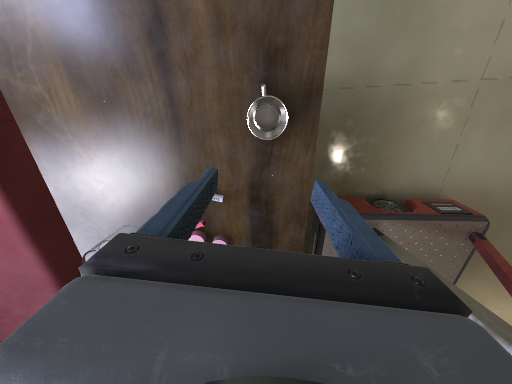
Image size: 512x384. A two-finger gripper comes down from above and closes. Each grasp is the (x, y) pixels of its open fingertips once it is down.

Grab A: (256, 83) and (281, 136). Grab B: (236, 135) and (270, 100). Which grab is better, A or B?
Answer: A

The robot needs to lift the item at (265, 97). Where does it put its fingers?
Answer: [[244, 127], [290, 104]]

